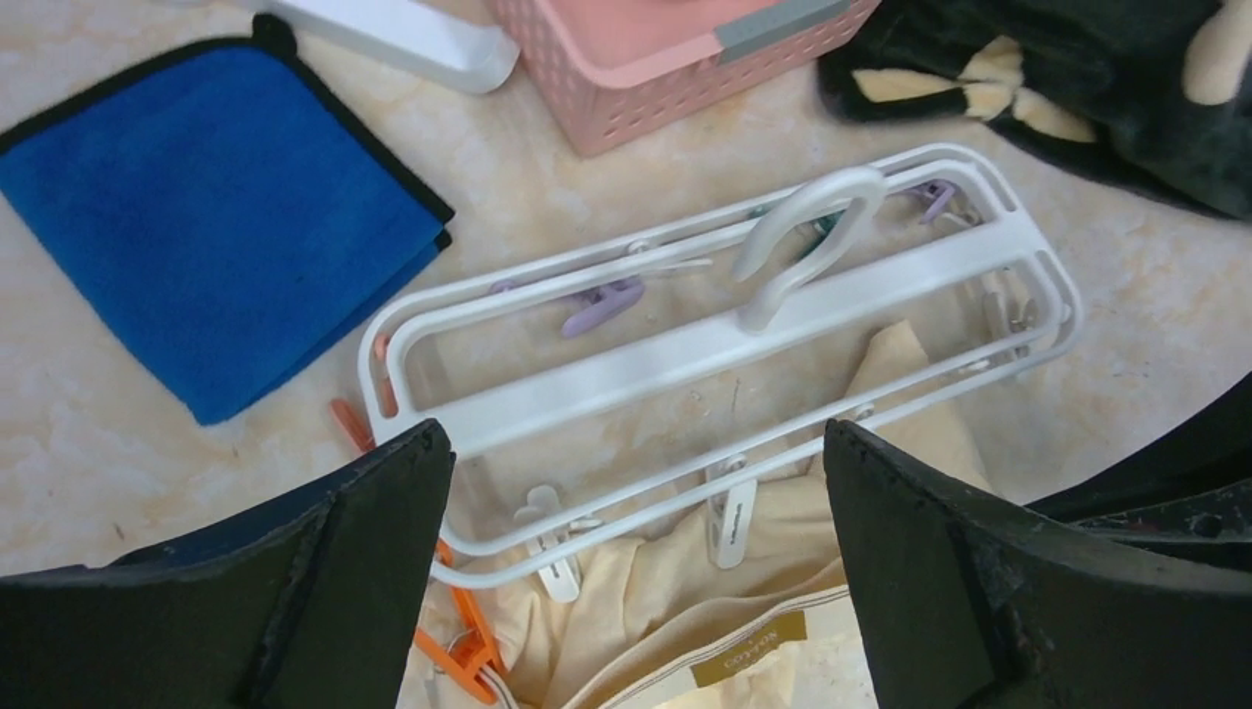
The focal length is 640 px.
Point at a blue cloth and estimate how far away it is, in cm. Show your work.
Location: (223, 220)
Edges: (124, 80), (337, 339)
Size in pixels = sqrt((337 - 124)**2 + (339 - 80)**2) = 335 px
Actual size ~ 16.0 cm
Distance = focal length * actual size / size in pixels = 640 * 16.0 / 335 = 30.6 cm
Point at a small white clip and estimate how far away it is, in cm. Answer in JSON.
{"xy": [733, 502], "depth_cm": 30.2}
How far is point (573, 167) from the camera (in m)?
0.35
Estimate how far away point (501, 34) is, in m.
0.34
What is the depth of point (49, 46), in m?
0.32
